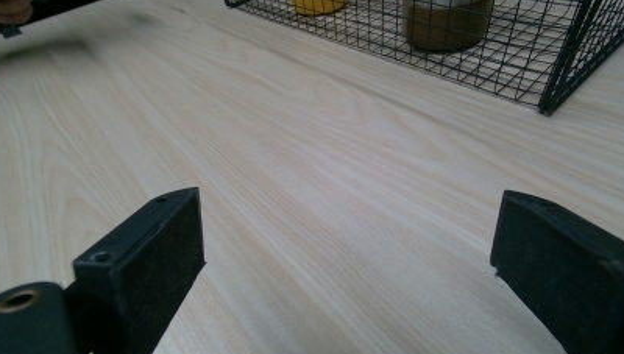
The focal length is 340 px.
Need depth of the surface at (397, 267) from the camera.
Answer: 14.6 centimeters.
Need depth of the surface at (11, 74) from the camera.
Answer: 36.4 centimeters.
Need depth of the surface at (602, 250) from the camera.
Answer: 6.3 centimeters.
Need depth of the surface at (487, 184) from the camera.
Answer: 16.9 centimeters.
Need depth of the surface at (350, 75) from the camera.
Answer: 26.1 centimeters.
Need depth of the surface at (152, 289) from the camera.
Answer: 6.7 centimeters.
